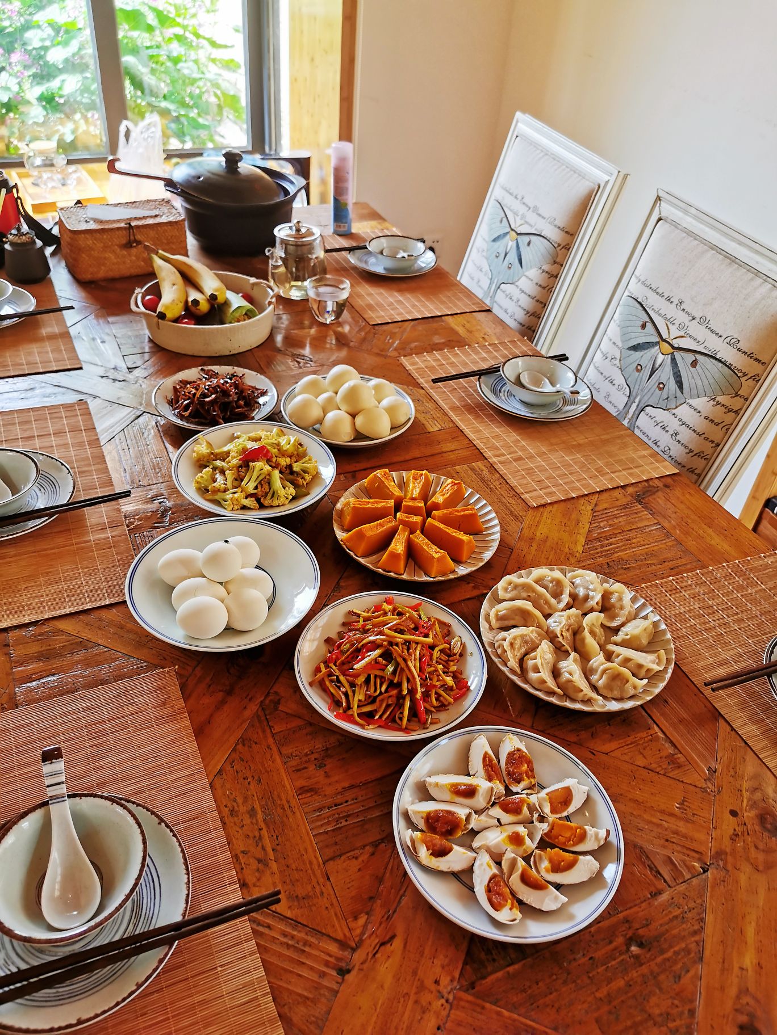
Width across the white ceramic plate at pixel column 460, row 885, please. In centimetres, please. ~20.5 cm.
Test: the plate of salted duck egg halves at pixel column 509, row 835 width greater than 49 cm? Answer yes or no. No.
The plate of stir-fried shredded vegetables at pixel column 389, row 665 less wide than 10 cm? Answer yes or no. No.
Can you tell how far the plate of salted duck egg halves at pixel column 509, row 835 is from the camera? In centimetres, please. ~92.6 cm.
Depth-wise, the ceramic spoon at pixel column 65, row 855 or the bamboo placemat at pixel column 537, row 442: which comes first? The ceramic spoon.
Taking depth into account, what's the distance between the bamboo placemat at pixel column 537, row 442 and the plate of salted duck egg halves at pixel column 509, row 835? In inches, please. ~27.5 in.
